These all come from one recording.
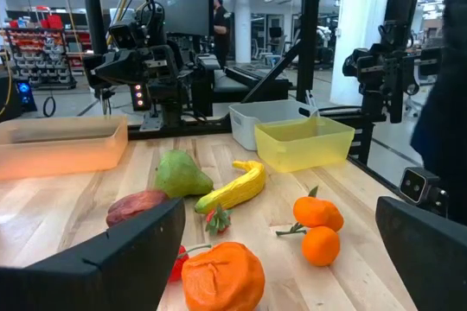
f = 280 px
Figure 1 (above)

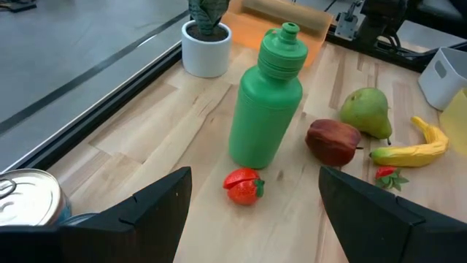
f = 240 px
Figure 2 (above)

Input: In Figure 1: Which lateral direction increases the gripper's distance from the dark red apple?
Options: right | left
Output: right
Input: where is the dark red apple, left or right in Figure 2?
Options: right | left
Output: right
